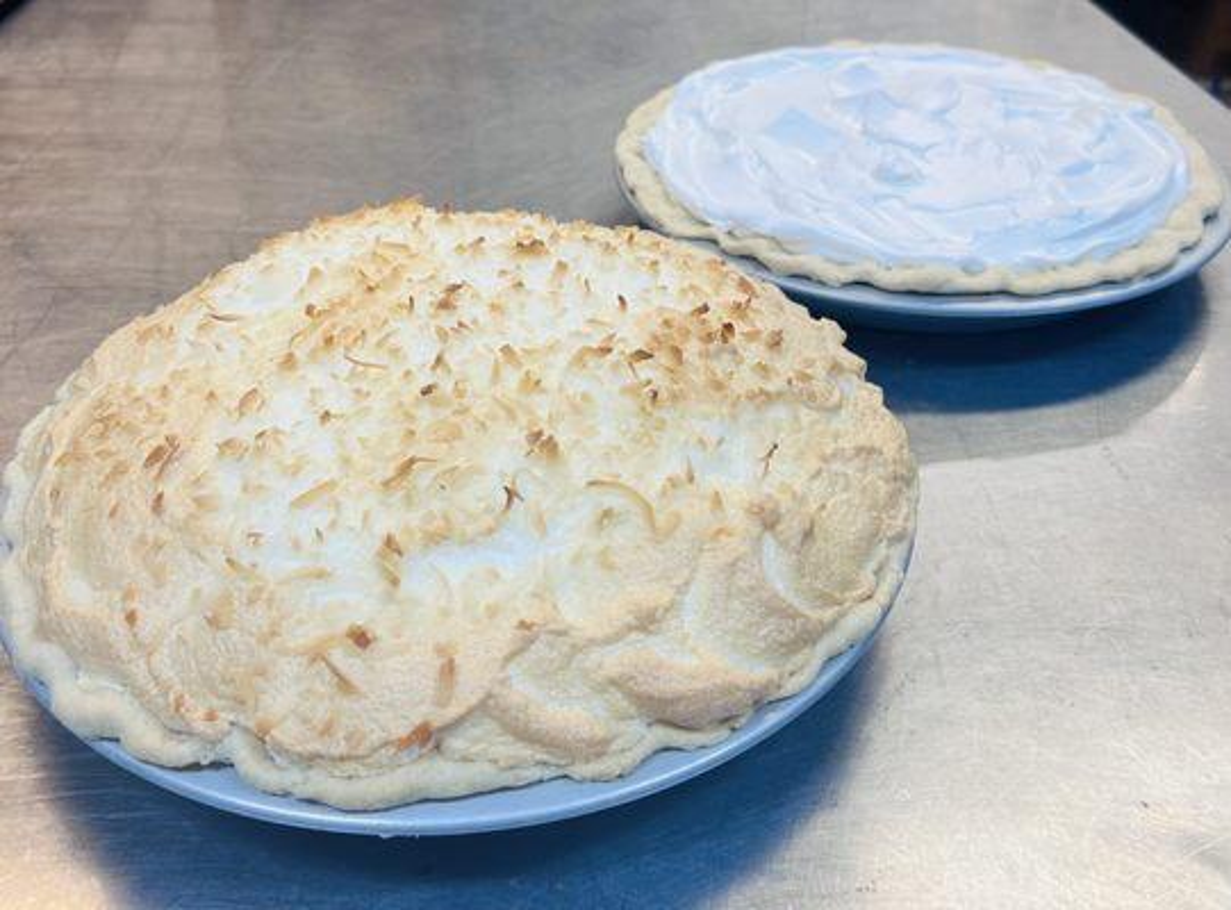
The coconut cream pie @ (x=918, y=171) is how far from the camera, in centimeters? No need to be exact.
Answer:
Approximately 75 cm.
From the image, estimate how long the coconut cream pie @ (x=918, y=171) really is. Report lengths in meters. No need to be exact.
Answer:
Approximately 0.24 m.
